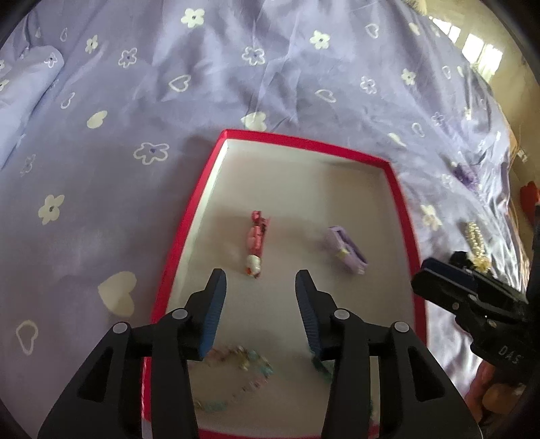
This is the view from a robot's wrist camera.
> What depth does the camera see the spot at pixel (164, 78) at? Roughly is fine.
26 centimetres
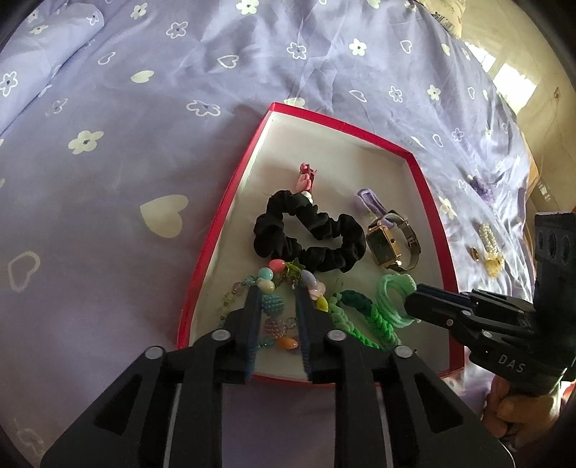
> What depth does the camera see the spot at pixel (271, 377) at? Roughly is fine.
10 centimetres
